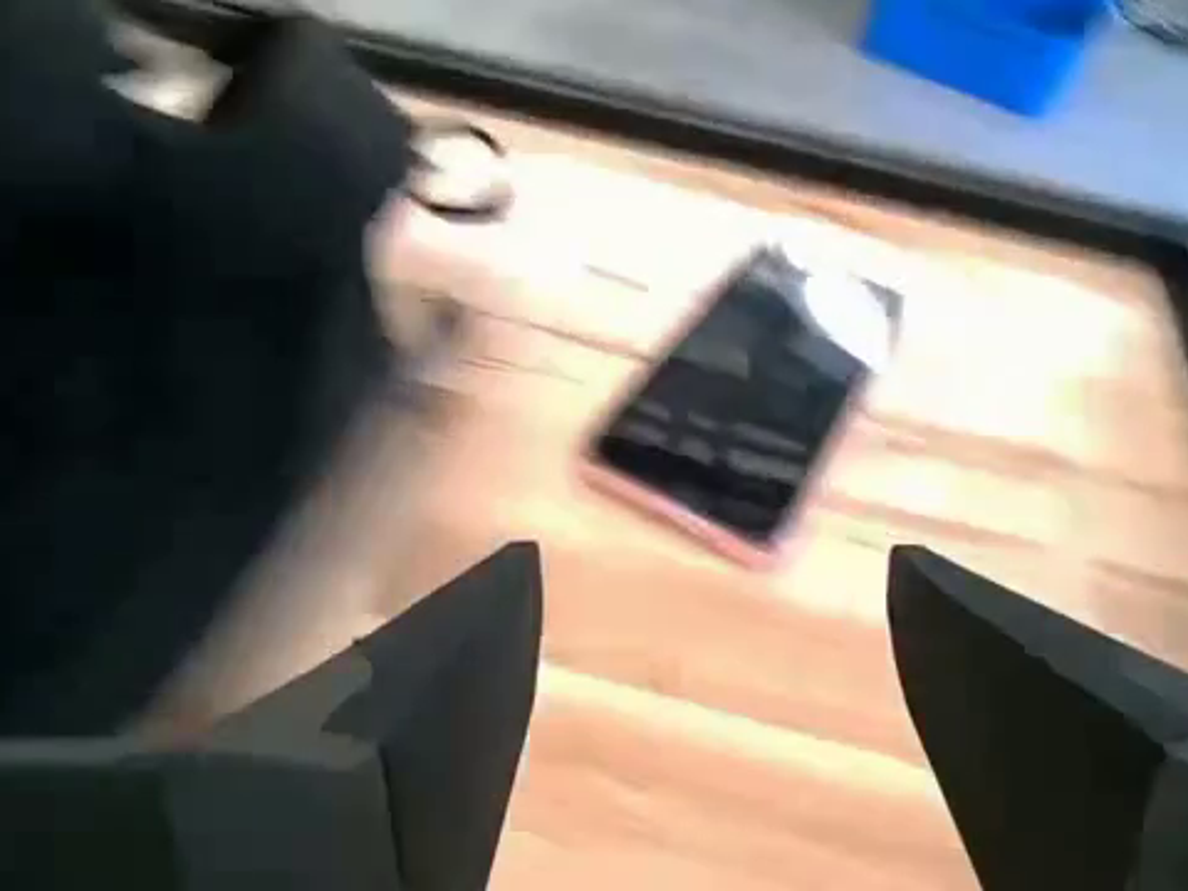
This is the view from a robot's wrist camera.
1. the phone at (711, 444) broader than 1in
Yes.
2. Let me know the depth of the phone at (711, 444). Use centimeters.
28.1cm.
